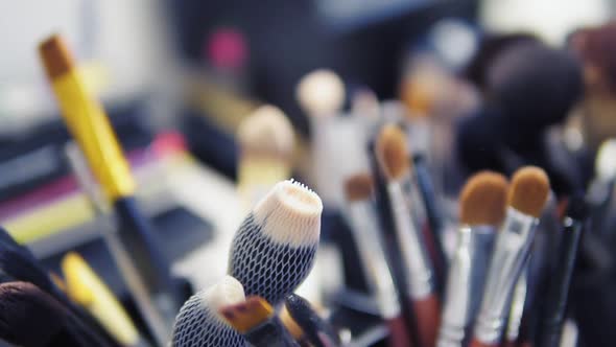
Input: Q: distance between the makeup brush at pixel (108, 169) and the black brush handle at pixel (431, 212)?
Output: The distance is about 0.110 meters.
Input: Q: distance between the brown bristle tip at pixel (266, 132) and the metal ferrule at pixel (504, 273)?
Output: The distance is about 0.113 meters.
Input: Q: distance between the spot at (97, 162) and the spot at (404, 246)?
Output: The distance is about 0.102 meters.
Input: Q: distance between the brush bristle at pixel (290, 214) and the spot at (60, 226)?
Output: The distance is about 0.201 meters.
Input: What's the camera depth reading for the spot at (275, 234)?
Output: 0.251 meters.
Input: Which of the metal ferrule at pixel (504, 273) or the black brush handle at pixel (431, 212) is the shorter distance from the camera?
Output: The metal ferrule is closer to the camera.
